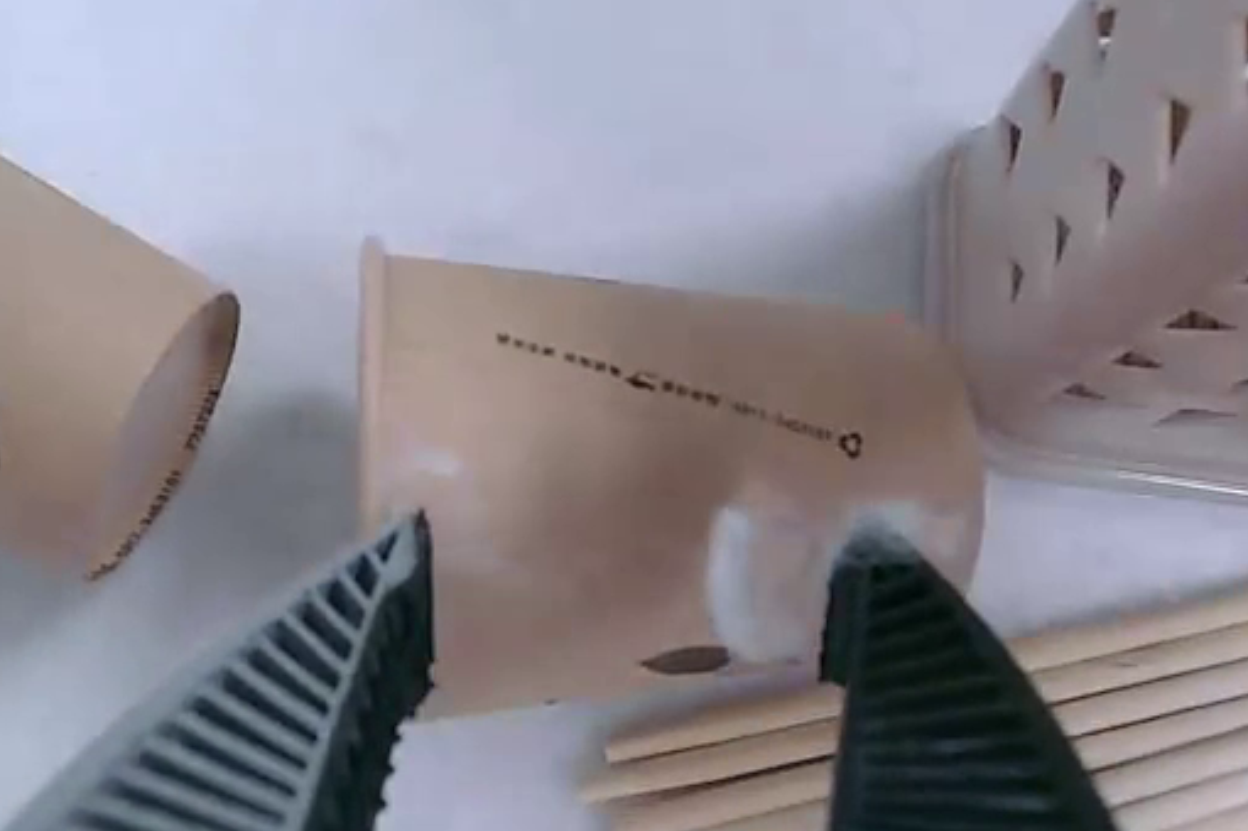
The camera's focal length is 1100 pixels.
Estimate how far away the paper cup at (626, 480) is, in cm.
14.8
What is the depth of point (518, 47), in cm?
23.2
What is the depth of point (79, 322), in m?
0.157
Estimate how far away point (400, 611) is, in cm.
11.3
